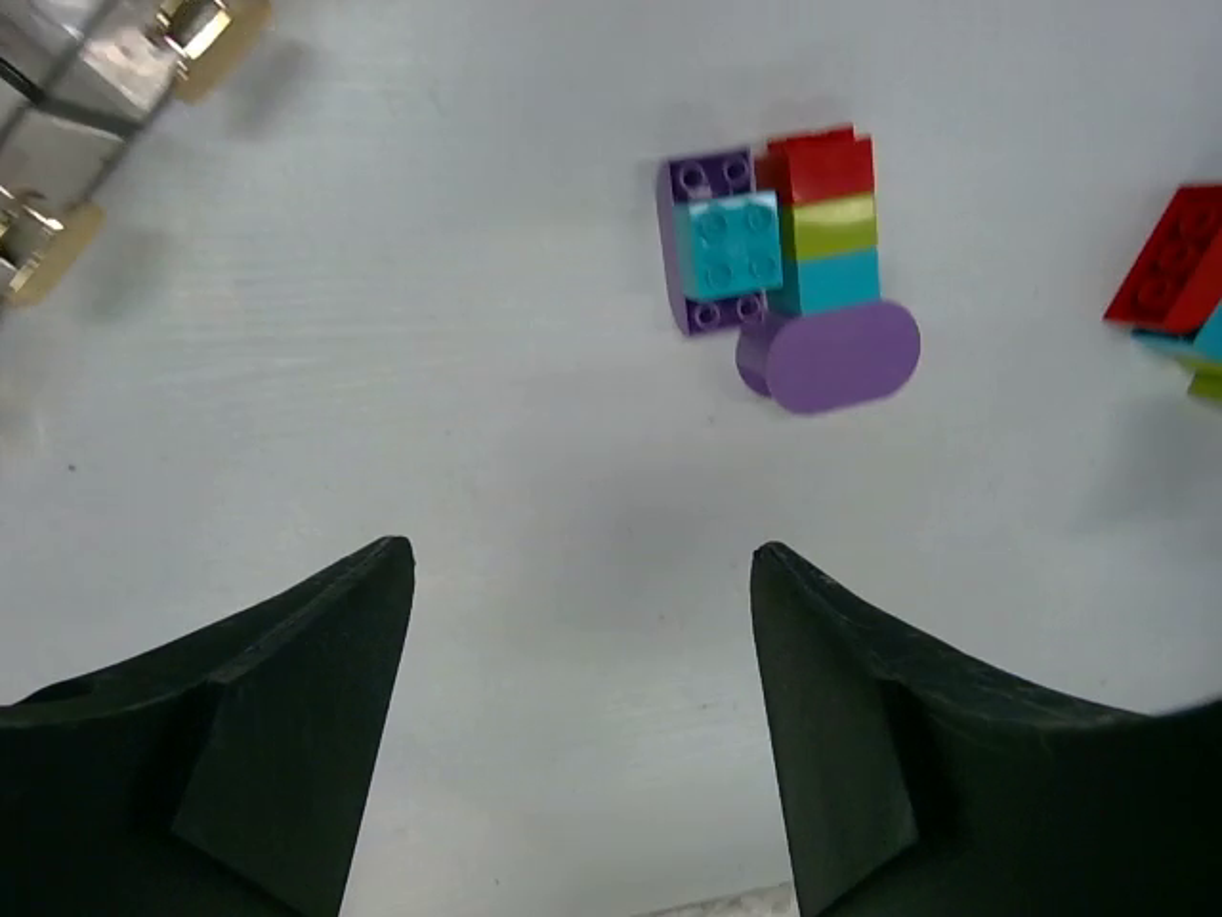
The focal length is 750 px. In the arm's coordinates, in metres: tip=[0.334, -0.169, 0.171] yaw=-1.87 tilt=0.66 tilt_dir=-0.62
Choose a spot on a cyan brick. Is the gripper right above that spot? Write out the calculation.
Cyan brick: at (728, 237)
Spot straight below the gripper: (497, 418)
Error right in the image ≈ 0.074 m
Error up in the image ≈ 0.067 m
Image right, in the arm's axes = (cos(yaw), sin(yaw)) = (cos(-1.87), sin(-1.87)) = (-0.295, -0.956)
Image up, in the arm's axes = (-sin(yaw), cos(yaw)) = (0.956, -0.295)
Move = error right × image right + error up × image up = 0.074 × (-0.295, -0.956) + 0.067 × (0.956, -0.295) = (0.042, -0.091) m
Target = tip + move = (0.334, -0.169) + (0.042, -0.091) = (0.376, -0.260) m
Length of the move = √(0.042² + (-0.091)²) = 0.100 m
Lined up (within 0.02 m)? 0.100 ≥ 0.02, so no
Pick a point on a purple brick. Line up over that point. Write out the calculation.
Purple brick: at (701, 176)
Spot straight below the gripper: (497, 418)
Error right in the image ≈ 0.069 m
Error up in the image ≈ 0.087 m
Image right, in the arm's axes = (cos(yaw), sin(yaw)) = (cos(-1.87), sin(-1.87)) = (-0.295, -0.956)
Image up, in the arm's axes = (-sin(yaw), cos(yaw)) = (0.956, -0.295)
Move = error right × image right + error up × image up = 0.069 × (-0.295, -0.956) + 0.087 × (0.956, -0.295) = (0.063, -0.092) m
Target = tip + move = (0.334, -0.169) + (0.063, -0.092) = (0.397, -0.261) m
Length of the move = √(0.063² + (-0.092)²) = 0.112 m
Lined up before the move (within 0.02 m)? 0.112 ≥ 0.02, so no
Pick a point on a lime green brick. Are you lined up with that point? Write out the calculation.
Lime green brick: at (829, 228)
Spot straight below the gripper: (497, 418)
Error right in the image ≈ 0.114 m
Error up in the image ≈ 0.071 m
Image right, in the arm's axes = (cos(yaw), sin(yaw)) = (cos(-1.87), sin(-1.87)) = (-0.295, -0.956)
Image up, in the arm's axes = (-sin(yaw), cos(yaw)) = (0.956, -0.295)
Move = error right × image right + error up × image up = 0.114 × (-0.295, -0.956) + 0.071 × (0.956, -0.295) = (0.034, -0.130) m
Target = tip + move = (0.334, -0.169) + (0.034, -0.130) = (0.368, -0.299) m
Length of the move = √(0.034² + (-0.130)²) = 0.134 m
Lined up (within 0.02 m)? 0.134 ≥ 0.02, so no
